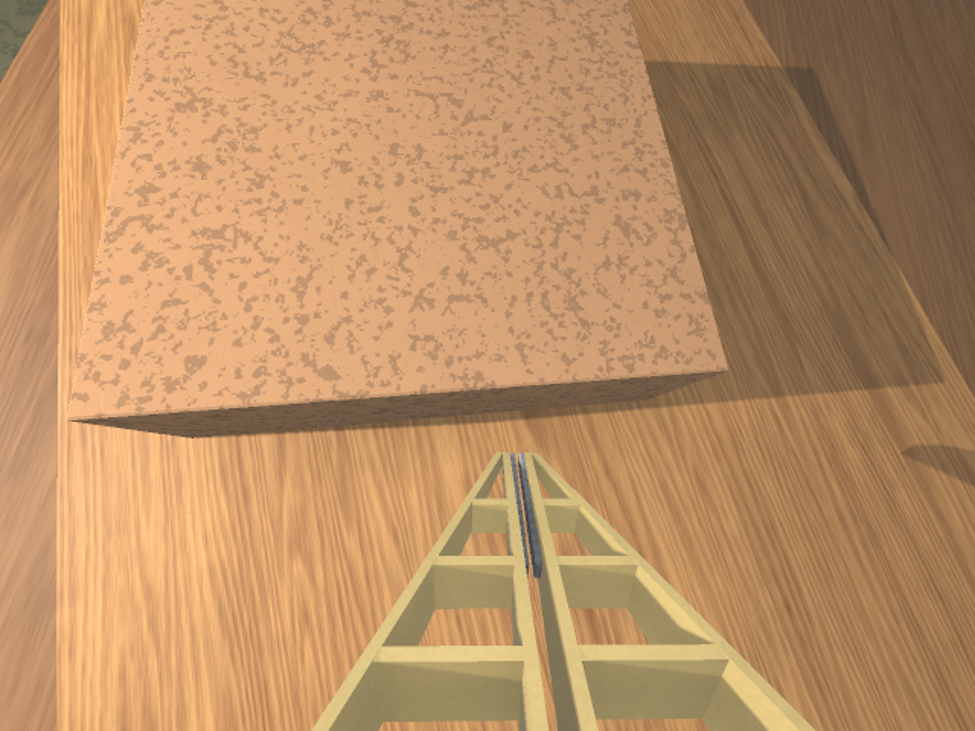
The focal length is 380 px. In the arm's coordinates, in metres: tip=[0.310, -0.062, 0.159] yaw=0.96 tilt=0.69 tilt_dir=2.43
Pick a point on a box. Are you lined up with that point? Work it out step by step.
Box: at (387, 220)
Going straight down, the gripper lands at: (484, 464)
Error right in the picture ≈ -0.042 m
Error up in the picture ≈ 0.082 m
Picture right, in the arm's axes = (cos(yaw), sin(yaw)) = (cos(0.96), sin(0.96)) = (0.574, 0.819)
Picture up, in the arm's axes = (-sin(yaw), cos(yaw)) = (-0.819, 0.574)
Move = error right × picture right + error up × picture up = -0.042 × (0.574, 0.819) + 0.082 × (-0.819, 0.574) = (-0.091, 0.013) m
Goal = tip + move = (0.310, -0.062) + (-0.091, 0.013) = (0.219, -0.049) m
Length of the move = √((-0.091)² + 0.013²) = 0.092 m
Lined up (within 0.02 m)? 0.092 ≥ 0.02, so no
